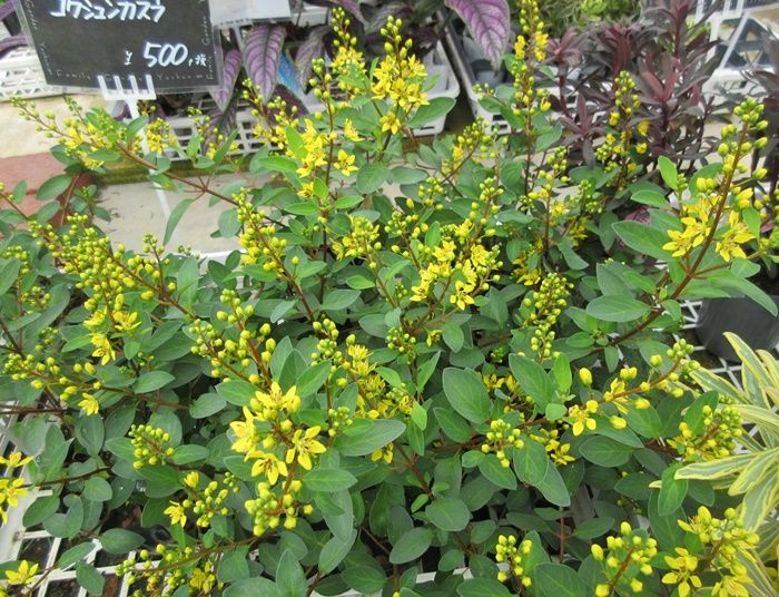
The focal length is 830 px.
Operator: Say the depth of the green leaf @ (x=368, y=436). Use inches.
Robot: 17.6 in
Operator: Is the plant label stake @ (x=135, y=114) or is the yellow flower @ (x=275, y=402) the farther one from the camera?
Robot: the plant label stake
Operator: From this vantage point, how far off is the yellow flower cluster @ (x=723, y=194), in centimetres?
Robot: 45.1 cm
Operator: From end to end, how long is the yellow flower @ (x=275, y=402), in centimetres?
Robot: 2.4 cm
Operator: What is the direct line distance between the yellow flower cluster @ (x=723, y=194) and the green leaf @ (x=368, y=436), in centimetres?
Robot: 23.3 cm
